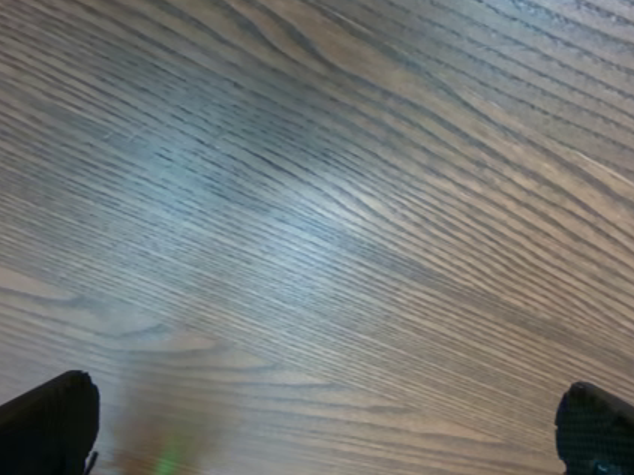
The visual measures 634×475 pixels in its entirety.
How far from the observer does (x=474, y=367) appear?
0.250 meters

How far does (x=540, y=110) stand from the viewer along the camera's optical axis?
165 mm

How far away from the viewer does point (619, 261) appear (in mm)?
204

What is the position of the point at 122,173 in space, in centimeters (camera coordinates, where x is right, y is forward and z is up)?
(-7.4, 18.8, 2.5)

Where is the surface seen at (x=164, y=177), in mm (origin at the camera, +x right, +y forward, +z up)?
(-59, 189, 23)

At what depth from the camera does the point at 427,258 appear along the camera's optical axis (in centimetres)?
20.7

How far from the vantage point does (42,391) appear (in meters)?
0.082

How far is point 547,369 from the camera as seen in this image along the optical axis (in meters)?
0.249

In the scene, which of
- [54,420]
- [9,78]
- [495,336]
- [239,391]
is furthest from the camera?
[239,391]

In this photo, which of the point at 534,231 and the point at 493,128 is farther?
the point at 534,231

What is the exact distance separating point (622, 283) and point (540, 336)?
0.045 m

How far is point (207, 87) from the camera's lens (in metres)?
0.166

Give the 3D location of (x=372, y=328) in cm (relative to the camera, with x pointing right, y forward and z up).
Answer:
(2.7, 23.6, -4.4)

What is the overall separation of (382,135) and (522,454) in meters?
0.237

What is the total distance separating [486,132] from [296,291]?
0.349 feet

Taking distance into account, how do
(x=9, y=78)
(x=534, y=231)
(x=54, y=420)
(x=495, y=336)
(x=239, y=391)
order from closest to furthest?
1. (x=54, y=420)
2. (x=9, y=78)
3. (x=534, y=231)
4. (x=495, y=336)
5. (x=239, y=391)

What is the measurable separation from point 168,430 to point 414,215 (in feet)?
0.677

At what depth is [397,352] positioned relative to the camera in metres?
0.245

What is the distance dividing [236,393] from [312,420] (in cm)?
4.9

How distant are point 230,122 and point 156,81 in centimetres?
2.8

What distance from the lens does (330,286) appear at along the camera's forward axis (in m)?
0.219

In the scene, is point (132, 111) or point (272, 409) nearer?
point (132, 111)

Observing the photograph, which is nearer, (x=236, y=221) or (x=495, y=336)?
(x=236, y=221)
